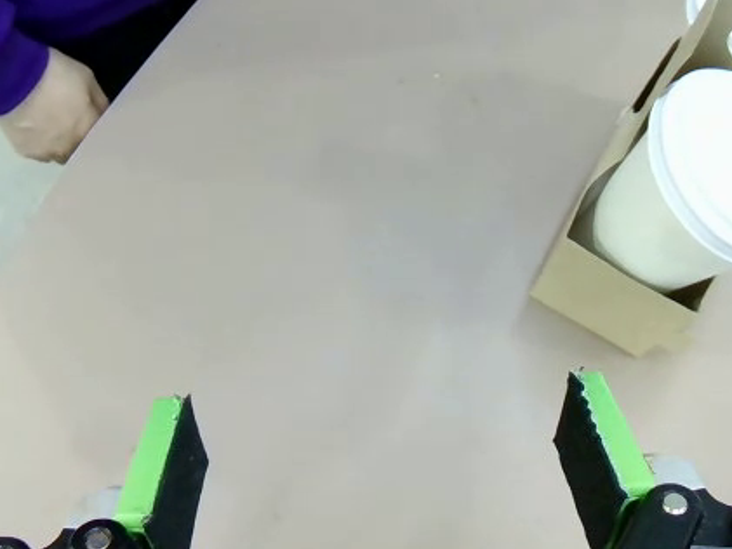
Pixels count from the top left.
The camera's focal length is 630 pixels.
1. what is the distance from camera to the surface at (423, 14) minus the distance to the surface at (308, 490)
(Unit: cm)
The gap is 12 centimetres.
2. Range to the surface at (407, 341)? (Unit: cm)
About 39 centimetres from the camera.
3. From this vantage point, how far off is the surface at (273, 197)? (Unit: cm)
Close to 43 centimetres.
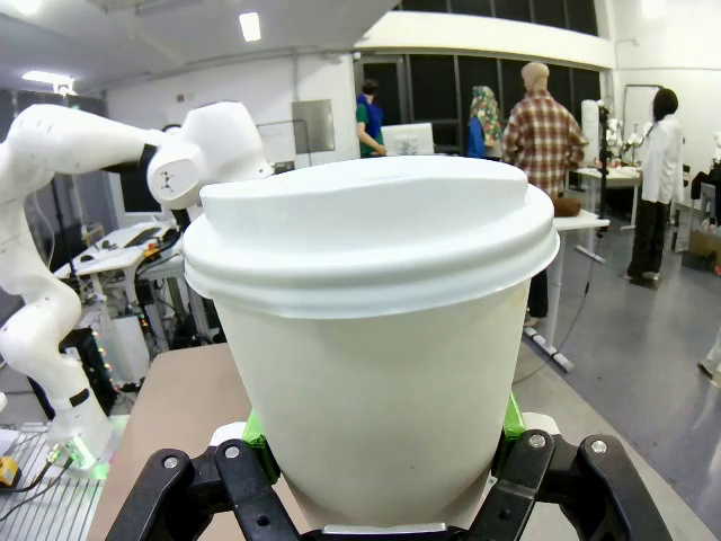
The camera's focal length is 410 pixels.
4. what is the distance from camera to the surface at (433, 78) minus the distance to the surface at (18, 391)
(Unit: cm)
The gap is 381 centimetres.
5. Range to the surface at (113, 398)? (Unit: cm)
About 225 centimetres from the camera.
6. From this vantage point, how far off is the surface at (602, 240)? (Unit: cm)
Close to 421 centimetres.
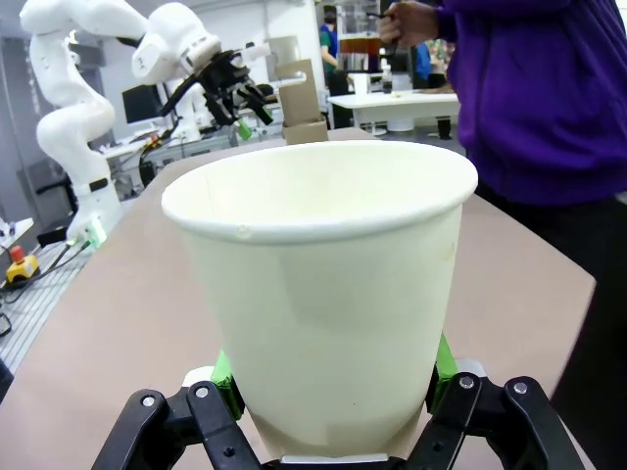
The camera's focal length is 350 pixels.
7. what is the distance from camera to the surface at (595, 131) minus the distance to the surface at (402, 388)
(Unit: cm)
The gap is 25 centimetres.
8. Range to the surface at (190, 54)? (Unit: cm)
About 56 centimetres from the camera.
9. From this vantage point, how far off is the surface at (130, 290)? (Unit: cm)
Close to 39 centimetres.
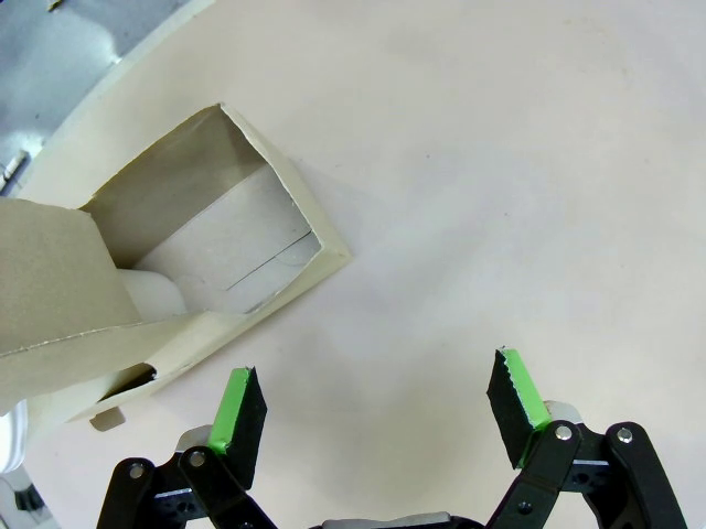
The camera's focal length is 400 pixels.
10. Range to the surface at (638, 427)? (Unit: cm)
About 8 centimetres from the camera.
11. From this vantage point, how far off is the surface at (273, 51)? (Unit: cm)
Close to 26 centimetres.
